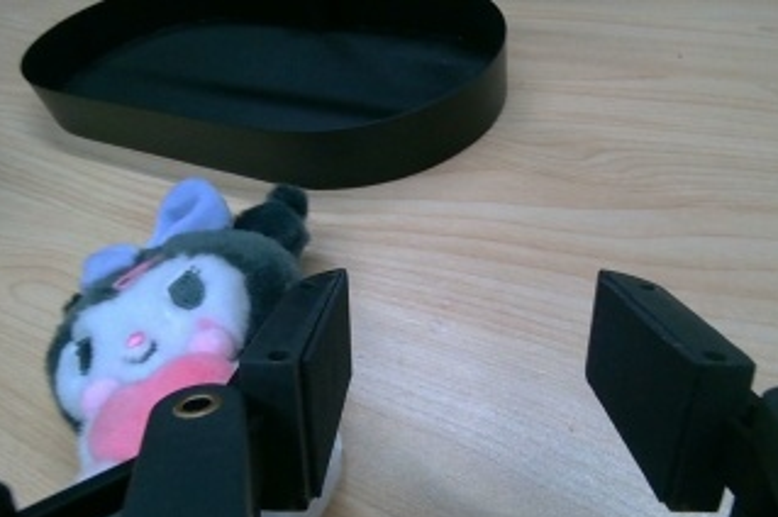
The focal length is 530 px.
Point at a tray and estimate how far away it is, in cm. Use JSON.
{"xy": [315, 147], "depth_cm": 21.9}
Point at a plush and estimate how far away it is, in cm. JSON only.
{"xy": [169, 318], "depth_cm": 13.2}
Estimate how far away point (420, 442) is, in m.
0.153
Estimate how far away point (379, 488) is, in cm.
14.5
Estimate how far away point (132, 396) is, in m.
0.105
